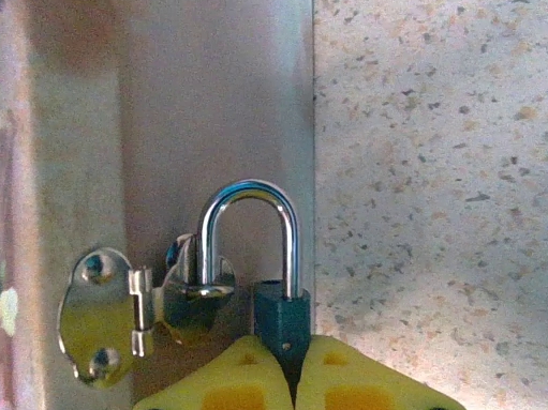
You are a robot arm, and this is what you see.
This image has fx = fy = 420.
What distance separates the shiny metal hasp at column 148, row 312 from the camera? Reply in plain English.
72 mm or so.
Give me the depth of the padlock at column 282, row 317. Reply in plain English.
About 83 mm.
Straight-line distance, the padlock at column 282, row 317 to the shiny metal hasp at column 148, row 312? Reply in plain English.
About 26 mm, straight-line.
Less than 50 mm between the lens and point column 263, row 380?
no
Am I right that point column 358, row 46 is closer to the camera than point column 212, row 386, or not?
no
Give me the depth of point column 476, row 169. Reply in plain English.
Roughly 104 mm.
